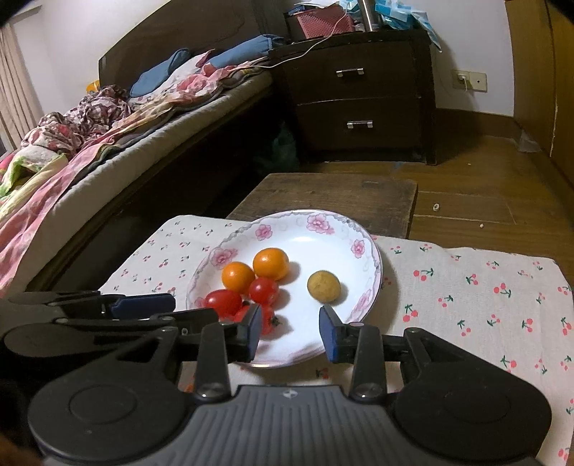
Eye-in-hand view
Prompt: To pick up the small tan fruit seen at (324, 285), how wide is it across (mm)? No need to be exact. Tell me briefly.
Response: 26 mm wide.

Prompt: Distance from the bed seen at (107, 136) to the dark wooden board seen at (333, 193) (mm)? No need to be exact. Tell me briefly.
Response: I get 506 mm.

Prompt: the depth at the bed seen at (107, 136) (mm)? No need to be exact. Tell me briefly.
Response: Maybe 456 mm.

